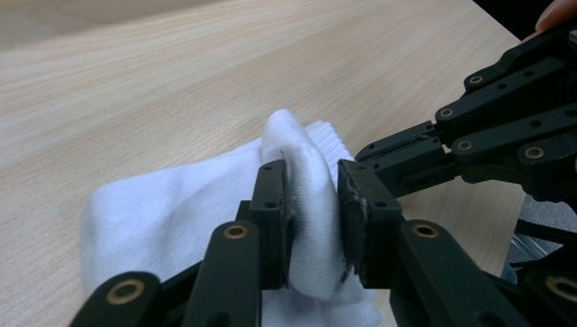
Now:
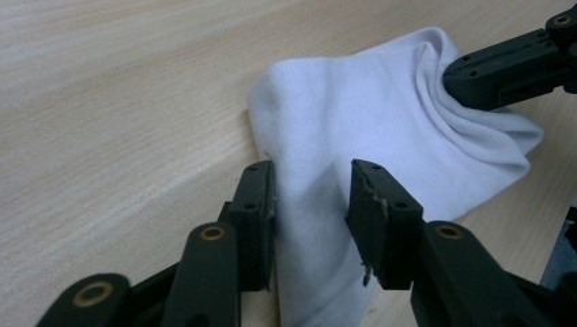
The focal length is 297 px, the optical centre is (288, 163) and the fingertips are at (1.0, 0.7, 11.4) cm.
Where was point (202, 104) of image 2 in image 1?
[24, 237]
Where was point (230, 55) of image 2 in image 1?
[78, 165]
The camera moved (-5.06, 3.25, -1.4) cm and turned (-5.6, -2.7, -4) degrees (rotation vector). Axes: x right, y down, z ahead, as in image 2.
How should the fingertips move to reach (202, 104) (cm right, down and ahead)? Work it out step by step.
Match in image 1: (24, 237)
Lens distortion: small
With the camera's turn undone = (24, 237) rotated by (5.6, 2.7, 4) degrees = (49, 188)
Disparity in x = 49 - 202 = -153 px
Pixels from centre = 49 - 288 = -239 px
Depth = (focal length * move right - pixels from centre * move ahead) / disparity = (297 * (-5.06) - (-239) * (-1.4)) / (-153) = (-1502.82 - 334.6) / (-153) = -1837.42 / (-153) = 12.0 cm
Right of the camera = (x - centre x) * depth / focal length = (202 - 288) * 12.0 / 297 = -3.5 cm
Down from the camera = (y - centre y) * depth / focal length = (104 - 163) * 12.0 / 297 = -2.4 cm
From the fingertips = (right, down, depth) - fingertips = (-3.5, -2.4, 12.0) - (1.0, 0.7, 11.4) = (-4.5, -3.1, 0.6) cm
Between the fingers? no
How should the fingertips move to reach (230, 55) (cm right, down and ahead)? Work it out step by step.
Match in image 1: (78, 165)
Lens distortion: small
With the camera's turn undone = (78, 165) rotated by (5.6, 2.7, 4) degrees = (98, 122)
Disparity in x = 98 - 230 = -132 px
Pixels from centre = 98 - 288 = -190 px
Depth = (focal length * move right - pixels from centre * move ahead) / disparity = (297 * (-5.06) - (-190) * (-1.4)) / (-132) = (-1502.82 - 266) / (-132) = -1768.82 / (-132) = 13.4 cm
Right of the camera = (x - centre x) * depth / focal length = (230 - 288) * 13.4 / 297 = -2.6 cm
Down from the camera = (y - centre y) * depth / focal length = (55 - 163) * 13.4 / 297 = -4.9 cm
From the fingertips = (right, down, depth) - fingertips = (-2.6, -4.9, 13.4) - (1.0, 0.7, 11.4) = (-3.6, -5.6, 2.0) cm
Between the fingers? no
